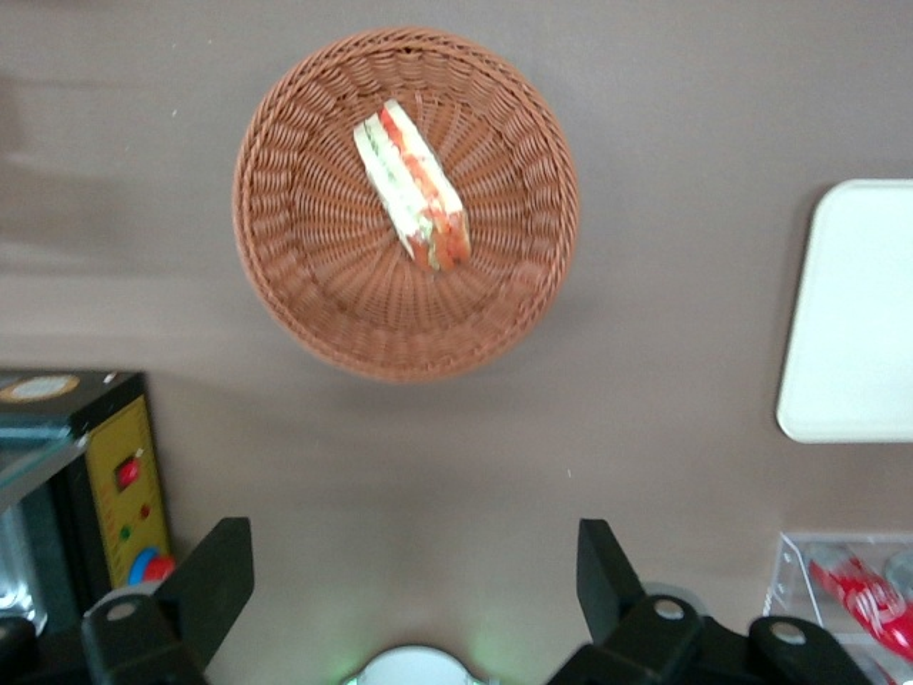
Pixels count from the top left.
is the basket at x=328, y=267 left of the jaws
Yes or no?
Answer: yes
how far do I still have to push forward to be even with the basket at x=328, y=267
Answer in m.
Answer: 0.376
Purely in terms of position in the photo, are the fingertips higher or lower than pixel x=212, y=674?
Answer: higher
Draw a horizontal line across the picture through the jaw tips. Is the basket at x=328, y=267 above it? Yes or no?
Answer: yes
